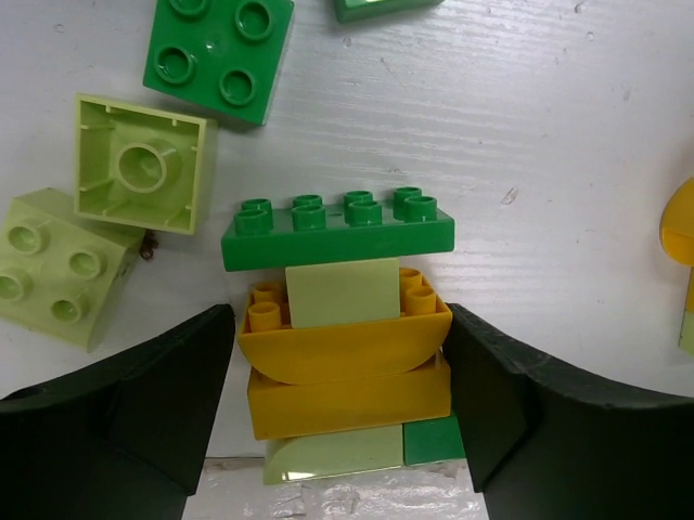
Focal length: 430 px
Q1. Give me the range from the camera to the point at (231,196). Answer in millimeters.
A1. I'd say 137 millimeters.

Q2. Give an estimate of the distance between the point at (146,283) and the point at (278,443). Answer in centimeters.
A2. They're about 6.9 centimeters apart.

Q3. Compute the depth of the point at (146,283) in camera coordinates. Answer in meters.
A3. Roughly 0.144 meters from the viewpoint.

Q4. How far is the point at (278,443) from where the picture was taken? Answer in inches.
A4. About 5.3 inches from the camera.

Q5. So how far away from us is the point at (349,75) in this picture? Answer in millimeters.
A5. It's roughly 129 millimeters from the lens.

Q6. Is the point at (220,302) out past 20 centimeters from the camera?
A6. no

